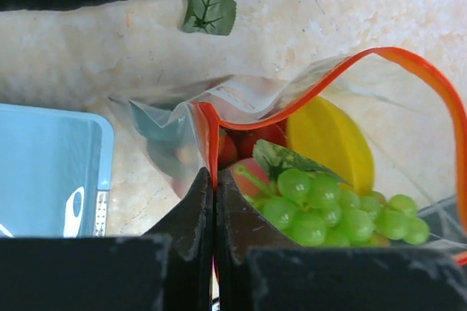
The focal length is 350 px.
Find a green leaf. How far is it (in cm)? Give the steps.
Location: (211, 11)
Edge pixels: (187, 8), (235, 16)
Apparent span = √((235 − 187)² + (16 − 8)²) = 49 px
Physical span ≈ 5.5 cm
Depth = focal length × physical span ÷ apparent span = 350 × 5.5 ÷ 49 = 39.3 cm
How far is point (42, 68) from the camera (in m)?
0.350
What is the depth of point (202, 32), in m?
0.400
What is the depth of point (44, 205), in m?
0.363
